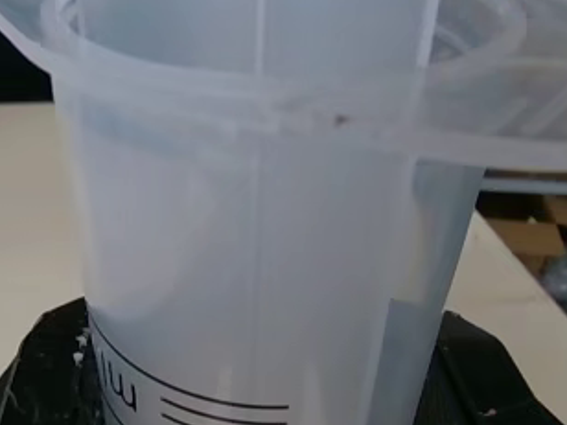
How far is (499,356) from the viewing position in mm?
75

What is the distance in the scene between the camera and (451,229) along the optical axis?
6.7 centimetres

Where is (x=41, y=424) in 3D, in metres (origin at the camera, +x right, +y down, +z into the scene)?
(-0.022, 0.019, 0.062)

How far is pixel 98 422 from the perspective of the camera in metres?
0.072

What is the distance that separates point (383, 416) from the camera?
0.071 meters

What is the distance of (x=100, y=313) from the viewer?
0.220 ft

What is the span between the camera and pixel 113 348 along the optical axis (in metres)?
0.067

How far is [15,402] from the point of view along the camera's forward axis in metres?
0.064

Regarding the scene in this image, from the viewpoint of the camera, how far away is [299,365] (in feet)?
0.207

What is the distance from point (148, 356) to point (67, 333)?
0.014 m

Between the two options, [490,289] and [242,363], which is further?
[490,289]

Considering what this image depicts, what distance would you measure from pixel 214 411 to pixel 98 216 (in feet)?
0.067

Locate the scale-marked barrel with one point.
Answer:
[266,273]

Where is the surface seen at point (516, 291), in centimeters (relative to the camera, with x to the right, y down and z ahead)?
(12.8, 4.5, 42.5)
